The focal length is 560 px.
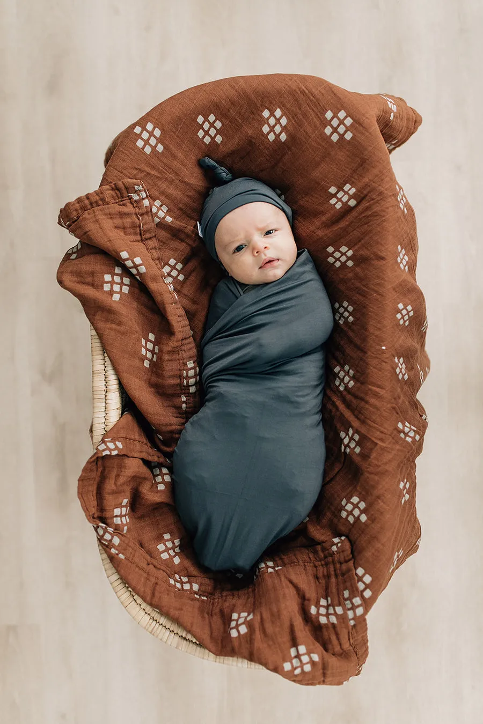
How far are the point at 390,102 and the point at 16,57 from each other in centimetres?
88

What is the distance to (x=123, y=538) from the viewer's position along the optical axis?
0.94 meters

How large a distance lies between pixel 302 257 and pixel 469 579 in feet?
2.84

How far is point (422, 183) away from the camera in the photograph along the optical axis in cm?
133

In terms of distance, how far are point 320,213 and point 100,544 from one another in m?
0.72

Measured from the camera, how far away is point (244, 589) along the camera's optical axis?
1.00m

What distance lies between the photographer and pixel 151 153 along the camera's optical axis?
1.01 m

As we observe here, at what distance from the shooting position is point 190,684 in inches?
50.1

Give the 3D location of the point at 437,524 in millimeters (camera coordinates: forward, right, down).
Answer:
(1311, 462, 383)

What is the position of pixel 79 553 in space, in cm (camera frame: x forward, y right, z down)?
(129, -38, 44)

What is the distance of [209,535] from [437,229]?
88cm

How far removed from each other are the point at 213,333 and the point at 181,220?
0.75 ft

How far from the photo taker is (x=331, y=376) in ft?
3.58

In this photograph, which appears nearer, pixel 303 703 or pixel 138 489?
pixel 138 489

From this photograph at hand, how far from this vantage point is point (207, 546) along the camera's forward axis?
3.28 feet

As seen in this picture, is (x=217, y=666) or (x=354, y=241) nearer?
(x=354, y=241)

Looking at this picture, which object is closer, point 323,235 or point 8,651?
point 323,235

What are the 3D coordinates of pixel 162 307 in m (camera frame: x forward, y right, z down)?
(1.01, -0.14, -0.10)

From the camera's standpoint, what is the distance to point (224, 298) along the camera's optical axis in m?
1.09

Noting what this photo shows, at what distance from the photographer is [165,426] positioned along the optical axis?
104 cm

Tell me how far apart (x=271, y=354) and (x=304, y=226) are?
27cm
